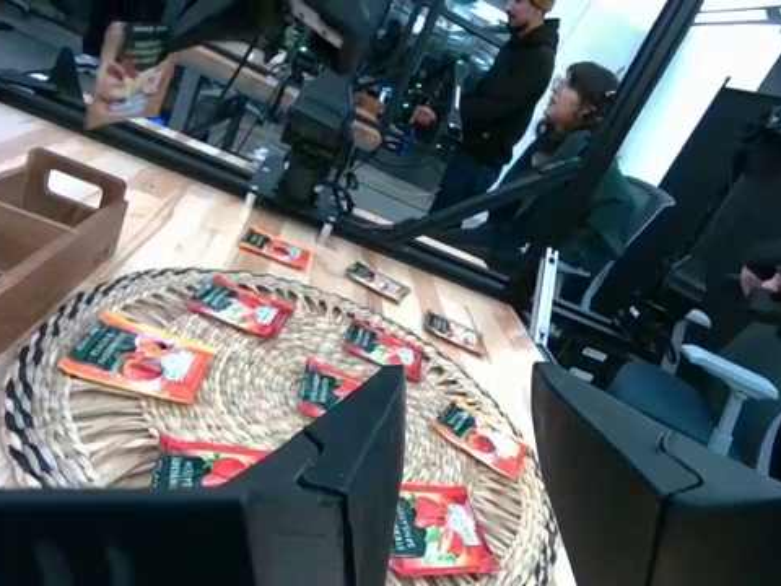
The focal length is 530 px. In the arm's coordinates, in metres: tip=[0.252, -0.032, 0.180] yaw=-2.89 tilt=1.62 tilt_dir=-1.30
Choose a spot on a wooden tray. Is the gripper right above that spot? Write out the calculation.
Wooden tray: pixel (4, 243)
Spot straight below the gripper: below the picture
Error right in the picture ≈ -0.258 m
Error up in the picture ≈ 0.247 m
Picture right, in the arm's axes = (cos(yaw), sin(yaw)) = (cos(-2.89), sin(-2.89)) = (-0.969, -0.249)
Picture up, in the arm's axes = (-sin(yaw), cos(yaw)) = (0.249, -0.969)
Move = error right × picture right + error up × picture up = -0.258 × (-0.969, -0.249) + 0.247 × (0.249, -0.969) = (0.312, -0.175) m
Target = tip + move = (0.252, -0.032) + (0.312, -0.175) = (0.564, -0.207) m
Distance to move = √(0.312² + (-0.175)²) = 0.358 m
Lined up (within 0.02 m)? 0.358 ≥ 0.02, so no
